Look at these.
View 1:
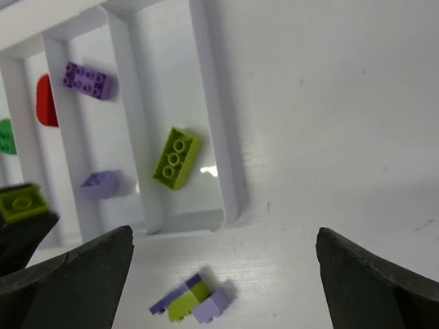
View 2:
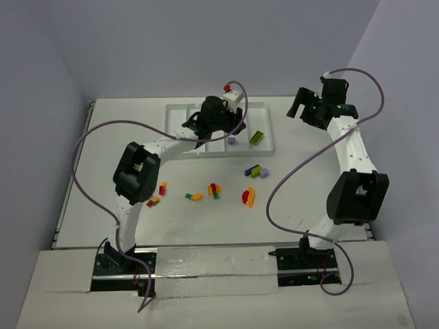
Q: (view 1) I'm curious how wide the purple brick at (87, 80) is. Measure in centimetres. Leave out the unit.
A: 3.3
